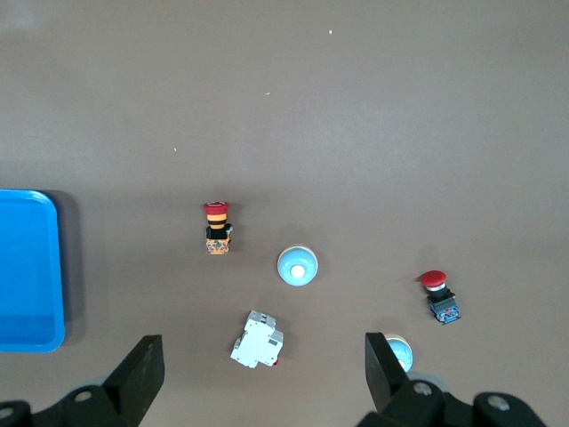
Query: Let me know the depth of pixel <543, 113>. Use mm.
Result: 513 mm
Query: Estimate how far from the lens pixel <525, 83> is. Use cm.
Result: 50.7 cm
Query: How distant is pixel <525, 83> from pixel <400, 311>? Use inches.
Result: 15.7 in
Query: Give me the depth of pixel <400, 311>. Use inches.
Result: 22.3 in
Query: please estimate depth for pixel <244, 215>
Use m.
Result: 0.547 m
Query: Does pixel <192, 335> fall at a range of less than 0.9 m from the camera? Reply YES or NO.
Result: YES
